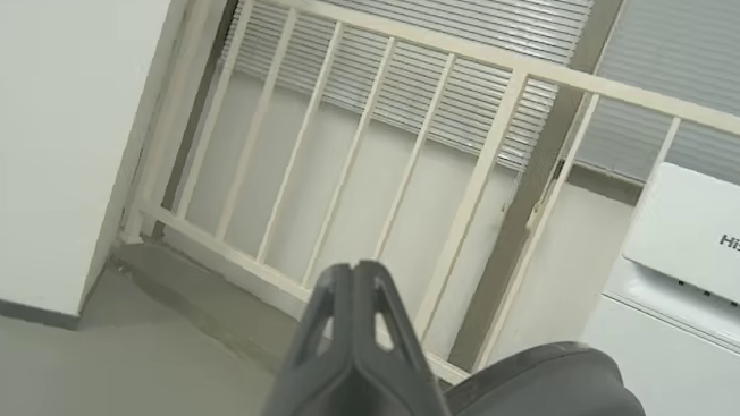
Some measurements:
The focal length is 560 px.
**From the camera, how far is the railing at column 366, row 115?
A) 5.07 m B) 9.94 m C) 2.58 m D) 1.32 m**
D

**From the camera, how far is the spot at pixel column 426, row 210?
A) 2.73 m B) 1.31 m C) 5.67 m**
B

**From the camera, how far is the spot at pixel column 351, row 234?
A) 2.36 m B) 0.81 m C) 1.38 m D) 4.04 m**
C

**From the camera, how far is the spot at pixel column 572, row 277?
A) 2.47 m B) 1.17 m**
B

**From the camera, how far is the spot at pixel column 149, row 278?
A) 2.95 m B) 1.54 m**
B

**From the camera, how far is the spot at pixel column 364, row 215?
A) 1.37 m B) 0.65 m**
A

**how far away is the spot at pixel column 111, row 385 from the railing at column 366, row 115
A) 0.80 m B) 0.53 m**
A

